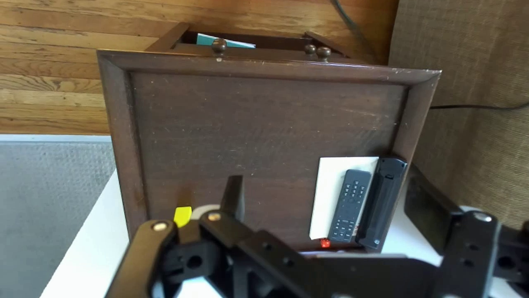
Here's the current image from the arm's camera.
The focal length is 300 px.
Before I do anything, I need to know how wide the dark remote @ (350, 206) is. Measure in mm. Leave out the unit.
49
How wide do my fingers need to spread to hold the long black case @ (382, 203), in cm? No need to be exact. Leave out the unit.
5
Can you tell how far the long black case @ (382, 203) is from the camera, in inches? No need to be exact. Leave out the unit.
21
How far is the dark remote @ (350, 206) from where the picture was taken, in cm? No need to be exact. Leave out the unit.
55
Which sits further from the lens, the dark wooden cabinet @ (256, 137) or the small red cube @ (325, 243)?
small red cube
